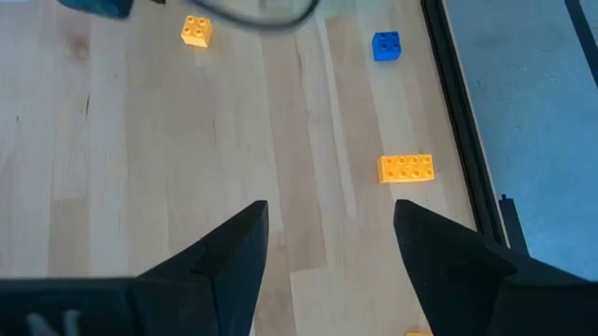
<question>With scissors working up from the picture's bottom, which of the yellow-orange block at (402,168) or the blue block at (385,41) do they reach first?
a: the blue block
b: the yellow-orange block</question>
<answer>b</answer>
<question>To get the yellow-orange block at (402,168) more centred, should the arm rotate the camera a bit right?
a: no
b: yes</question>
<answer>b</answer>
